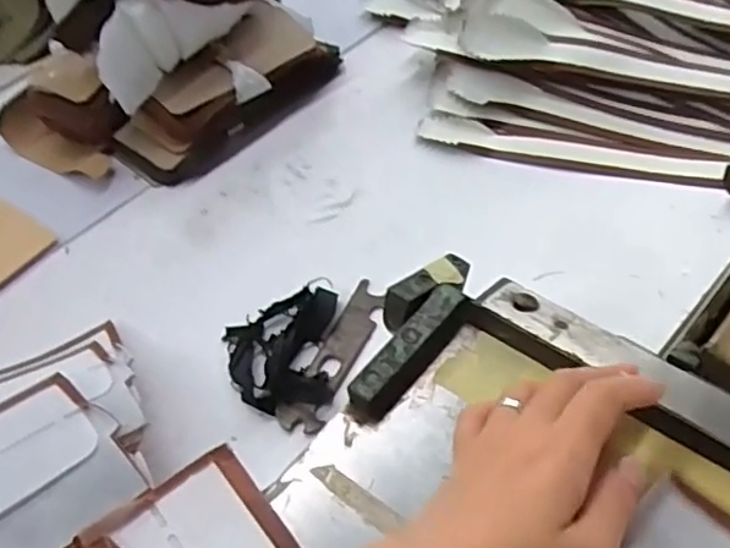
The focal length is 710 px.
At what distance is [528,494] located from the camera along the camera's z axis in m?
0.249

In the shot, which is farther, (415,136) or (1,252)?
(1,252)

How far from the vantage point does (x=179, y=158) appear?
63.2 centimetres

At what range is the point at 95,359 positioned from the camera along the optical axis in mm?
507

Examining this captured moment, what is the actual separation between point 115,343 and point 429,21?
1.474ft

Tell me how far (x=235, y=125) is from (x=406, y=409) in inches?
15.69

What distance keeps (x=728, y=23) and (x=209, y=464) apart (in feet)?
2.048

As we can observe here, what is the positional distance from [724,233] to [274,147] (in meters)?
0.390

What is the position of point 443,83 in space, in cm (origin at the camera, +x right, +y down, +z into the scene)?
(7.5, -18.1, 68.0)

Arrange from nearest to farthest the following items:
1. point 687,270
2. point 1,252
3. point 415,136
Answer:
1. point 687,270
2. point 415,136
3. point 1,252

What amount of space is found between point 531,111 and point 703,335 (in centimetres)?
25.4

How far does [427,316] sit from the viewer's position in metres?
0.363

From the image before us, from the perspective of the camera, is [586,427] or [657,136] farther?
[657,136]

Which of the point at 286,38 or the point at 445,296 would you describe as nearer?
the point at 445,296

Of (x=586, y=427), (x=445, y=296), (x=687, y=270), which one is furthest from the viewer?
(x=687, y=270)

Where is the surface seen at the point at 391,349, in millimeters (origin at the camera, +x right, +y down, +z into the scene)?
(13, 37, 353)

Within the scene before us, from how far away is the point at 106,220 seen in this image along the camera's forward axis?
635 millimetres

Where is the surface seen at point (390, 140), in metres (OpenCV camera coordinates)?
(0.024, -0.123, 0.657)

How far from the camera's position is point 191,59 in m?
0.645

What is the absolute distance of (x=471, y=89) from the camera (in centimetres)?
67.2

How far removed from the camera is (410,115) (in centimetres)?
67.7

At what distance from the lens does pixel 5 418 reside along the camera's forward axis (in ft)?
1.516

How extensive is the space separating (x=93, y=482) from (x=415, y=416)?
20.1 cm
